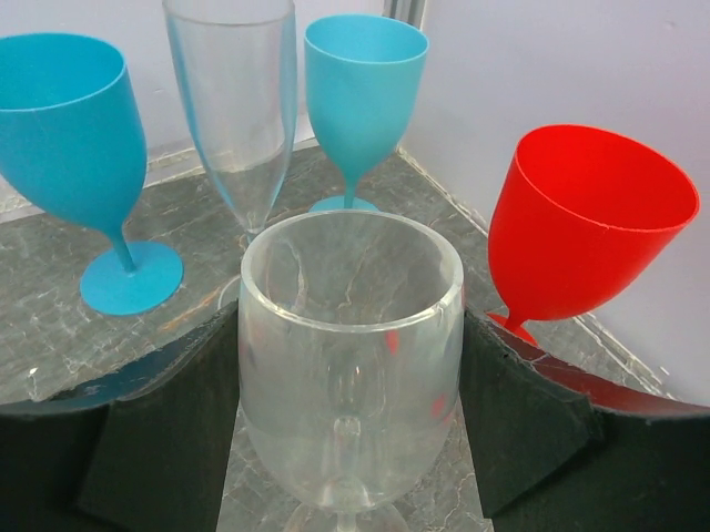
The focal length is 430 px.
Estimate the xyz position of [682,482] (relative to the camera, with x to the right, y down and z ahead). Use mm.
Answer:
(38, 25, 50)

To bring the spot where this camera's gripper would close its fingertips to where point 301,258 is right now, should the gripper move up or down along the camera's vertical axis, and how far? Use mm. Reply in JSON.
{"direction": "up", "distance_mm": 20}

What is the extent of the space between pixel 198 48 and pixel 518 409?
0.169 meters

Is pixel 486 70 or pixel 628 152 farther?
pixel 486 70

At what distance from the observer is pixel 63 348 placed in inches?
11.41

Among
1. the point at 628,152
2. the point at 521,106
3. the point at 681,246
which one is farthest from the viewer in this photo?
the point at 521,106

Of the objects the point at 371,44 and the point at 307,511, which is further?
the point at 371,44

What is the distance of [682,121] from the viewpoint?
0.950 feet

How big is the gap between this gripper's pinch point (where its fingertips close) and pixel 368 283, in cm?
1.7

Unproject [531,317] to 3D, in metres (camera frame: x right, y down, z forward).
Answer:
(0.103, 0.029, 0.252)

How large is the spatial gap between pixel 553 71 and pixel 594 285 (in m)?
0.234

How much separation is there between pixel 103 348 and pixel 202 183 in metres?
0.188

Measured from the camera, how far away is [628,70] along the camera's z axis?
307mm

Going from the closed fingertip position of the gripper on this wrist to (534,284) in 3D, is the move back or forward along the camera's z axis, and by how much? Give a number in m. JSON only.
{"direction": "forward", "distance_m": 0.068}

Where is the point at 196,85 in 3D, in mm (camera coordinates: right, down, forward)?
(-66, -76, 181)

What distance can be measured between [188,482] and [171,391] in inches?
0.94

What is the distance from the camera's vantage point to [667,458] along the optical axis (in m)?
0.051

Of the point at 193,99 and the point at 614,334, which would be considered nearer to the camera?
the point at 193,99

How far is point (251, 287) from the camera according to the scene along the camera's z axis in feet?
0.385

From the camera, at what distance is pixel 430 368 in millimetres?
117

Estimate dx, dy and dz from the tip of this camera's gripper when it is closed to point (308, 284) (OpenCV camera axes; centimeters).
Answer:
(-1.5, -1.1, 0.8)

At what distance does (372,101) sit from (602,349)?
0.839 feet

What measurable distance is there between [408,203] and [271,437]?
0.335 metres

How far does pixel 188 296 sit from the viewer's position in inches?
12.96

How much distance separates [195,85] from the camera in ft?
0.594

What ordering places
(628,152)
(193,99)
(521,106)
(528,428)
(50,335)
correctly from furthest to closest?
(521,106) > (50,335) > (628,152) > (193,99) > (528,428)

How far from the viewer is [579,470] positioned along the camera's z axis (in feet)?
0.218
